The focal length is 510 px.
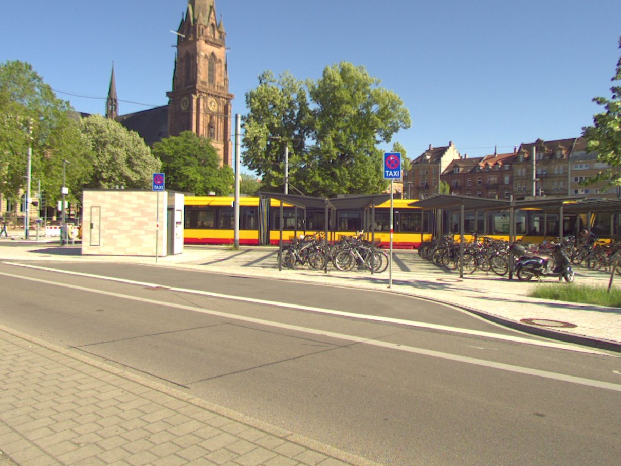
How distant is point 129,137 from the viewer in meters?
75.5

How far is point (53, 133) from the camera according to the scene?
60712 mm

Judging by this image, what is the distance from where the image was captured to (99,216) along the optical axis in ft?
72.3

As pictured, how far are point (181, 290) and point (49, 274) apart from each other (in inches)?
239

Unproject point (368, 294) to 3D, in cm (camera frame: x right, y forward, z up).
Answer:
(126, 1138, -130)

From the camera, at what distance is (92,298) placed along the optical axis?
33.7 feet

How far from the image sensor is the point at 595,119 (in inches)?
498

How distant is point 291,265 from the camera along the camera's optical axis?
57.3 ft

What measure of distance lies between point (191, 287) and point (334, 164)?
50.3m

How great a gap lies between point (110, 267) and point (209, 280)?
18.2ft

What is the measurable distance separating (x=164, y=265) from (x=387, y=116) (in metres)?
45.9

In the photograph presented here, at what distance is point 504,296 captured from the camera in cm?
1210

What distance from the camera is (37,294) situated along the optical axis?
34.4 ft

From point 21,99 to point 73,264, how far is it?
5210 centimetres

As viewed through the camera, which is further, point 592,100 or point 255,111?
point 255,111

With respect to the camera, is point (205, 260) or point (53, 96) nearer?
point (205, 260)

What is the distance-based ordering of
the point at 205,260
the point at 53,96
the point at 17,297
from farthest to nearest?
the point at 53,96 > the point at 205,260 > the point at 17,297

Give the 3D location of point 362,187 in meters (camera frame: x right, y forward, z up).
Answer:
(5.83, 58.14, 4.95)

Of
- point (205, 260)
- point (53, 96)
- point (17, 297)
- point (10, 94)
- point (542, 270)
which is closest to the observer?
point (17, 297)

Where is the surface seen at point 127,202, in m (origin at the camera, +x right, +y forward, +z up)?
(-7.97, 21.97, 1.28)

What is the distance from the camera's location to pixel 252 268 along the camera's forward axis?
18.1m

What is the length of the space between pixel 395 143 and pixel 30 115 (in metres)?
44.1

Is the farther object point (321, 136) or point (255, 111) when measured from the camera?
point (321, 136)
